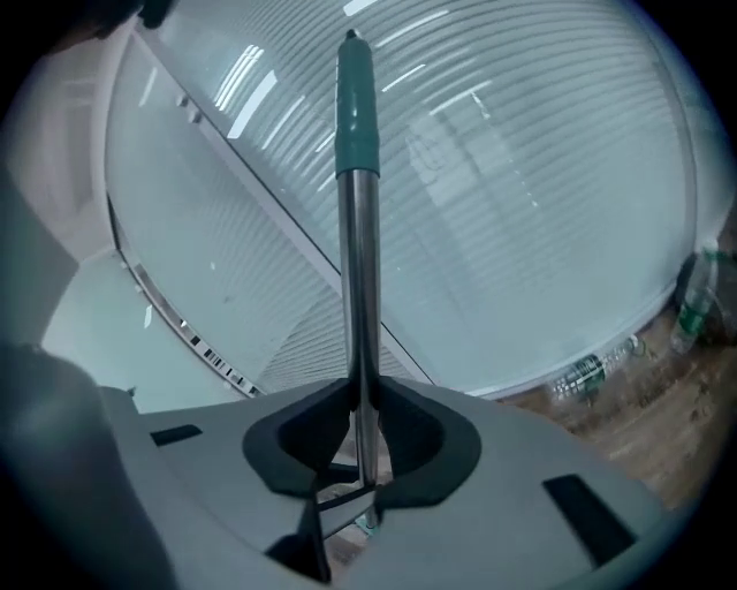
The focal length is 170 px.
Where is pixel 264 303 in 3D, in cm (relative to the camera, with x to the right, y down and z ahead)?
(-29.9, 3.3, 46.5)

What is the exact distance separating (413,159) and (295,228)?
23.6 cm

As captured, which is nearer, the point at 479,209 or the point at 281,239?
the point at 479,209

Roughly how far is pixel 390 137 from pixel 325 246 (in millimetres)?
218

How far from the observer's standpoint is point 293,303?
1.426 ft

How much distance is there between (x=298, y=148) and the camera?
0.235 m

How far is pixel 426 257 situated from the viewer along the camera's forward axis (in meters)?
0.304

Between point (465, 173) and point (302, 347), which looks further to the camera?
point (302, 347)

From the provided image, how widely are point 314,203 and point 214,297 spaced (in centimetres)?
55.8

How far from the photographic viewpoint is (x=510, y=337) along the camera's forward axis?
1.130ft

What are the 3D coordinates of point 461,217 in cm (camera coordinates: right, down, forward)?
(15.4, -12.3, 25.2)

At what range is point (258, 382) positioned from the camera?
0.902 m

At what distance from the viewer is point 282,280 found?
0.398 m

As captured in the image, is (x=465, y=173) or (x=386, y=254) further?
(x=386, y=254)

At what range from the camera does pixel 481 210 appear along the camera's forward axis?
9.28 inches

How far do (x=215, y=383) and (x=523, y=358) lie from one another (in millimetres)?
2346

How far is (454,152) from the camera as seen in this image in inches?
7.90
